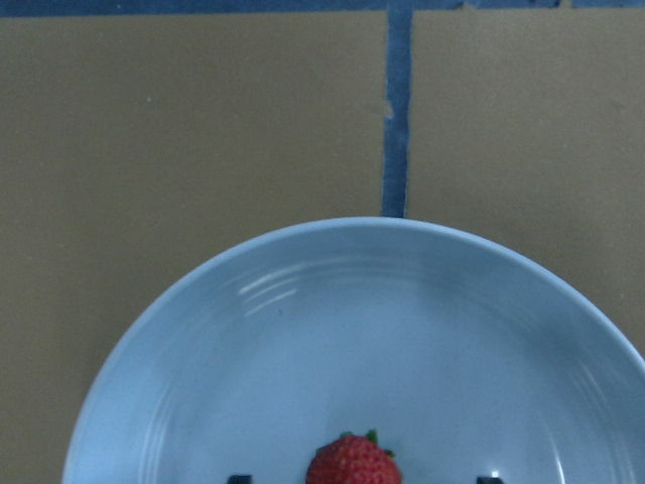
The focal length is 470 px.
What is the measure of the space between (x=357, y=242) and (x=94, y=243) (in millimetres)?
106

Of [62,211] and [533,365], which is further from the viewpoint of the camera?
[62,211]

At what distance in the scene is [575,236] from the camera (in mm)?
166

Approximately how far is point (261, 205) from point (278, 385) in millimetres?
67

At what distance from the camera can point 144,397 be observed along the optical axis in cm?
15.9

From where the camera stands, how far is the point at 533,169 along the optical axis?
0.169 metres

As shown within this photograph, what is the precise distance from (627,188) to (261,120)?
5.33 inches

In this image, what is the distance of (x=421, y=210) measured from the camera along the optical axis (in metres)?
0.172

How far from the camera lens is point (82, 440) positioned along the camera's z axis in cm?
14.9

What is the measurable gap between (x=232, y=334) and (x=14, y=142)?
0.398 feet

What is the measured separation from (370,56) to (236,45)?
0.173 ft

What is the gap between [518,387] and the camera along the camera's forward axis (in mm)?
160

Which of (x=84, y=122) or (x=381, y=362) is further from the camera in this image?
(x=84, y=122)

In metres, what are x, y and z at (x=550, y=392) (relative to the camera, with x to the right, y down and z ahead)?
(0.077, 0.051, 0.157)

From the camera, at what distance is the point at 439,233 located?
5.75 inches

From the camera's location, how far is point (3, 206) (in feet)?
0.618

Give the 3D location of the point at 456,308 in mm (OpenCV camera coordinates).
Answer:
(46, 24, 163)

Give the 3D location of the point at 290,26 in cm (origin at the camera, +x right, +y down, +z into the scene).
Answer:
(-1.3, -8.3, 18.1)

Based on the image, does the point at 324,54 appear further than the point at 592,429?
Yes

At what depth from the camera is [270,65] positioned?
0.594ft

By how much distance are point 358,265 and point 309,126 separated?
0.057 metres
